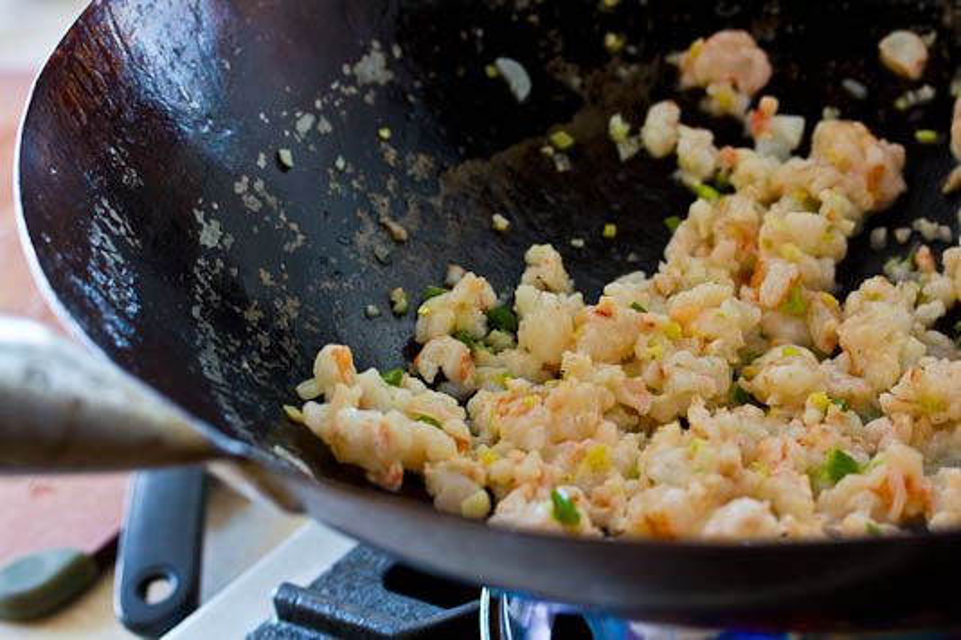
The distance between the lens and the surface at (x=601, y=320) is 47 cm.
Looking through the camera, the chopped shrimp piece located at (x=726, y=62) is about 54 cm away.
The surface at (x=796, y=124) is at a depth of 53 cm.
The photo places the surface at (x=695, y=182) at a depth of 53 cm.
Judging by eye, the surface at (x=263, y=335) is 45 cm from the camera.
